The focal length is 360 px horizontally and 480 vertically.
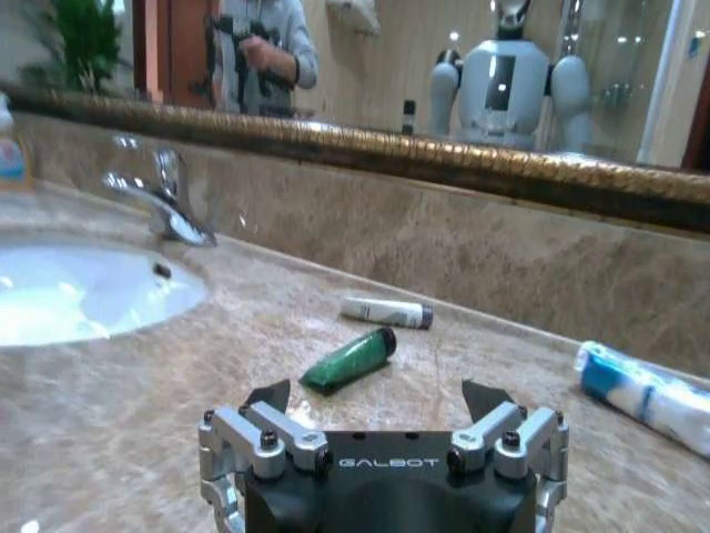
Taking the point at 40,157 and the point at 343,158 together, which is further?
the point at 40,157

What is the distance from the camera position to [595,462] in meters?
0.276

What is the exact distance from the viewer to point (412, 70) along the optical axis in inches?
92.60

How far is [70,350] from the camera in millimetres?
308

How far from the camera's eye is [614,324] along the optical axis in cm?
45.7

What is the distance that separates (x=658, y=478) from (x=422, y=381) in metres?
0.187

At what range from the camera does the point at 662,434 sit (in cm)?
32.4

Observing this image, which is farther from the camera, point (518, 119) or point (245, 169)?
point (518, 119)

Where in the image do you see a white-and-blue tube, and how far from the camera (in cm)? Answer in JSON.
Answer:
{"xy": [649, 389], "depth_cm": 32.2}

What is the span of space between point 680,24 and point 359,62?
5.613 ft

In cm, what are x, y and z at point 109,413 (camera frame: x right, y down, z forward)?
(-17.0, 7.2, 24.5)

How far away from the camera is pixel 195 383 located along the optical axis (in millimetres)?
290

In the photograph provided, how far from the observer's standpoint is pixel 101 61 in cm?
108.2

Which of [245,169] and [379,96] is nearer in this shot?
[245,169]

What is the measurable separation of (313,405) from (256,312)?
0.171 metres

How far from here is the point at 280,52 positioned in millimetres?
1422

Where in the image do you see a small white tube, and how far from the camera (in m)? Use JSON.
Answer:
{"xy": [386, 312], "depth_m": 0.444}

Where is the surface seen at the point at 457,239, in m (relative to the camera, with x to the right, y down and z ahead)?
(0.146, -0.037, 0.526)

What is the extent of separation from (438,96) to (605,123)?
121.7 cm

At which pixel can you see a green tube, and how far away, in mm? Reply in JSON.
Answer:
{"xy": [350, 360], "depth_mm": 322}
